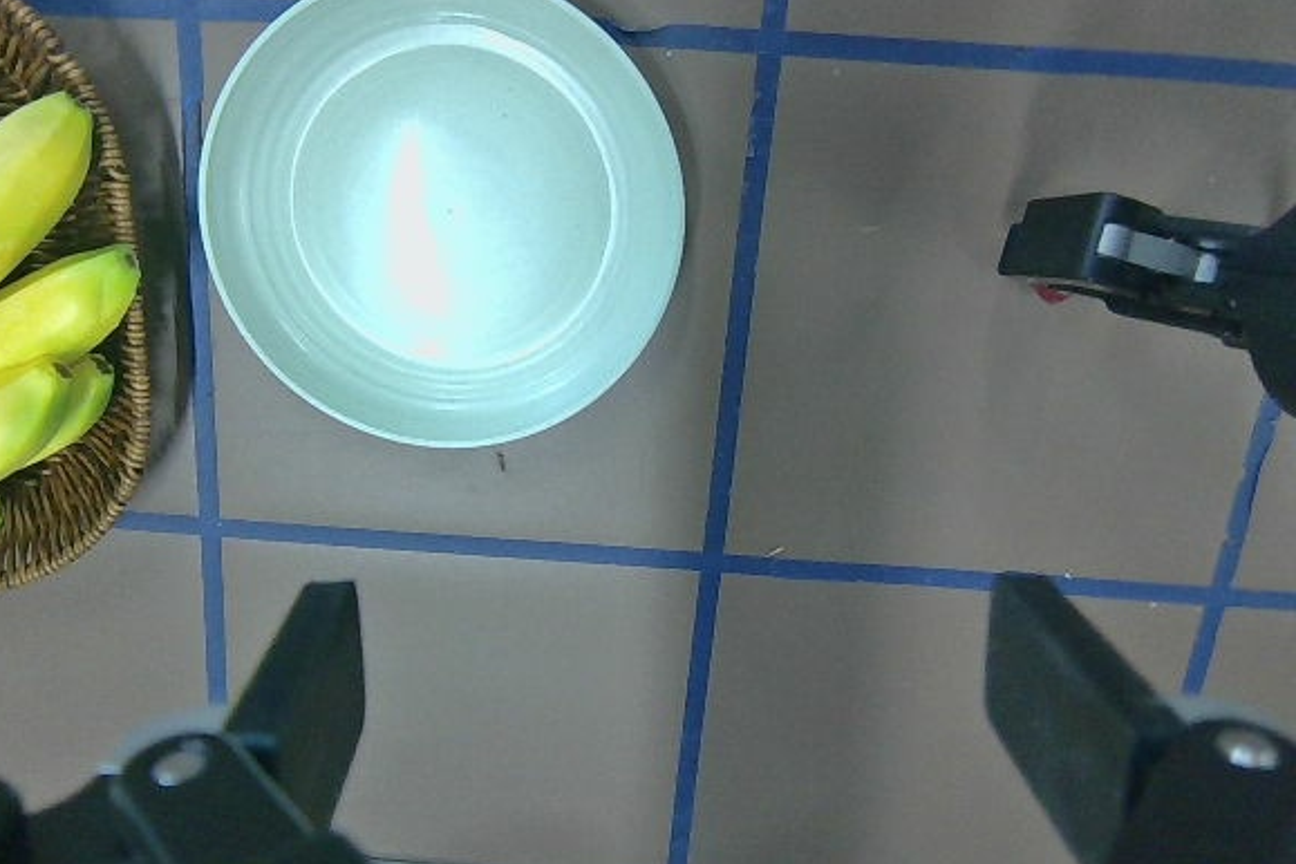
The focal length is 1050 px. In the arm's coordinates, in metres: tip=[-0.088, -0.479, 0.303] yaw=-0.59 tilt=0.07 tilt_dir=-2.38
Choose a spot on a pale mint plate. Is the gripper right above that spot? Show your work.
Pale mint plate: pixel (442, 186)
Going straight down, the gripper lands at: (650, 251)
Offset right in the picture ≈ -0.088 m
Offset up in the picture ≈ 0.027 m
Picture right, in the arm's axes = (cos(yaw), sin(yaw)) = (cos(-0.59), sin(-0.59)) = (0.831, -0.556)
Picture up, in the arm's axes = (-sin(yaw), cos(yaw)) = (0.556, 0.831)
Move = offset right × picture right + offset up × picture up = -0.088 × (0.831, -0.556) + 0.027 × (0.556, 0.831) = (-0.058, 0.071) m
New position = tip + move = (-0.088, -0.479) + (-0.058, 0.071) = (-0.146, -0.408) m
Length of the move = √((-0.058)² + 0.071²) = 0.092 m
Lined up (within 0.02 m)? 0.092 ≥ 0.02, so no
